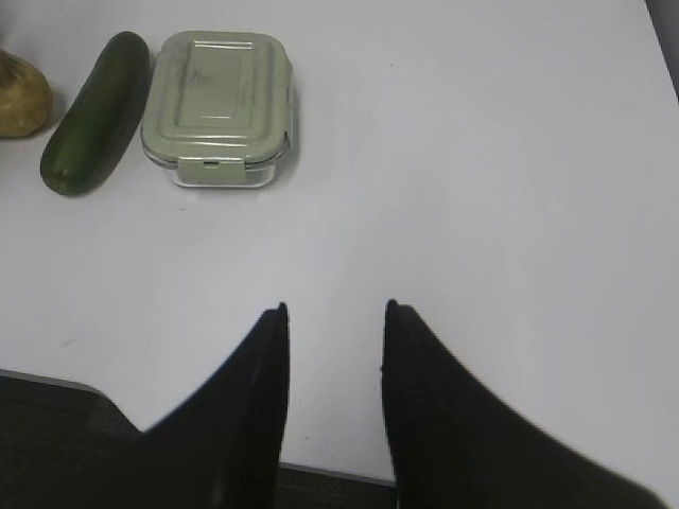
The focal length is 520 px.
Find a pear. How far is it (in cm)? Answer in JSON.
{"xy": [21, 95], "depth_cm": 39.4}
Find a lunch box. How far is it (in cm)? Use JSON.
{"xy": [216, 105], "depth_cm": 38.0}
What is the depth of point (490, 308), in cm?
37.1
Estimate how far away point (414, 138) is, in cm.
45.7
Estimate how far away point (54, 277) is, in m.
0.360
